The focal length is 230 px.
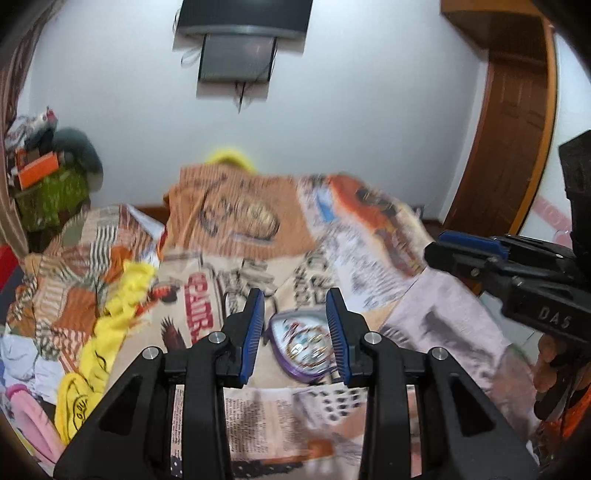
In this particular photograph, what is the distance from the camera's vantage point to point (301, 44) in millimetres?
971

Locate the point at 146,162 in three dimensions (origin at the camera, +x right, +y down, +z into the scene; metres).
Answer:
(-0.936, -0.474, 1.141)

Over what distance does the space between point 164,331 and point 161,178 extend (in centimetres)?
129.6

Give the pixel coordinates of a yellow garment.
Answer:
(111, 325)

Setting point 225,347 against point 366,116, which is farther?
point 366,116

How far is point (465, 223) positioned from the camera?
1.713 m

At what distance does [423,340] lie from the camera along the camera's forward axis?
0.274 metres

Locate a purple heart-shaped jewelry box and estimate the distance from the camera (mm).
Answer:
[303,347], 264 mm

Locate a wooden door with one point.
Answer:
[517,111]

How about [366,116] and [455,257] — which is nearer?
[455,257]

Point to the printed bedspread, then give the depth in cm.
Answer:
(443,314), 33.4 cm

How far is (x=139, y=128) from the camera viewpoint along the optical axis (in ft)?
3.303

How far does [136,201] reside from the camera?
1255 mm

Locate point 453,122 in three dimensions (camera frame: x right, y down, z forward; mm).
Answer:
(1399, -1025, 1465)

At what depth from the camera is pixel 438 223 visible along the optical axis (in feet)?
6.766

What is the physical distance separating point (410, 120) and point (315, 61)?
2.756 feet

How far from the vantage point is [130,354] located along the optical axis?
0.747 feet

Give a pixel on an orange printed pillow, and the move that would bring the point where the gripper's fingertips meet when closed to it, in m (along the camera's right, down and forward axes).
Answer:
(236, 211), offset (-0.147, -0.102, 0.423)

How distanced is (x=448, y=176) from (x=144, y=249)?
2.414 m

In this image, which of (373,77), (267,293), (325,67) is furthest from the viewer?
(373,77)

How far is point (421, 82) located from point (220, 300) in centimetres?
188.2

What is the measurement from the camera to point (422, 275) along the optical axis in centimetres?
43.6
